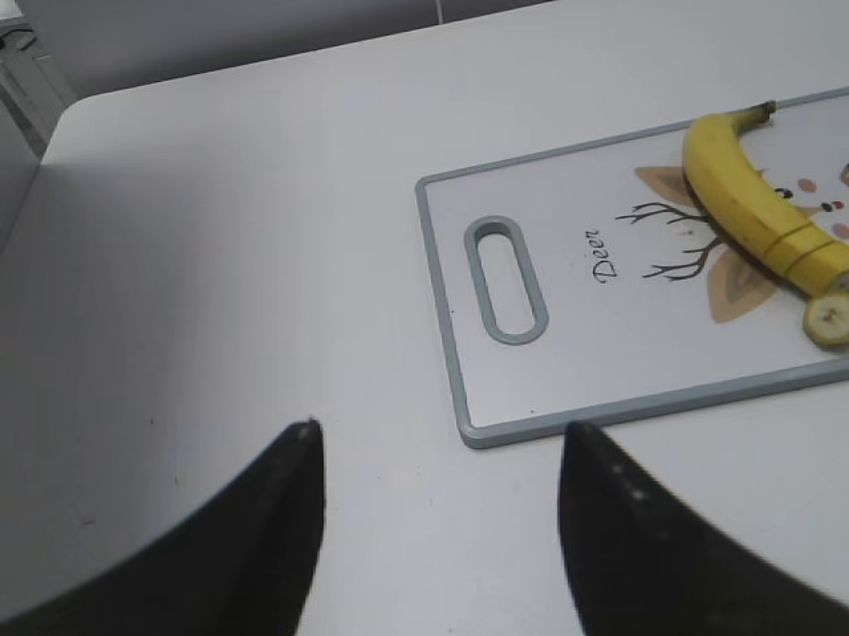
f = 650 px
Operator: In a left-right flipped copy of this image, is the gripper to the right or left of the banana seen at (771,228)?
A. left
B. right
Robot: B. right
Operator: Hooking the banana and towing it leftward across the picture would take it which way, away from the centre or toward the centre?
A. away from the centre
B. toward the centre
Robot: B. toward the centre
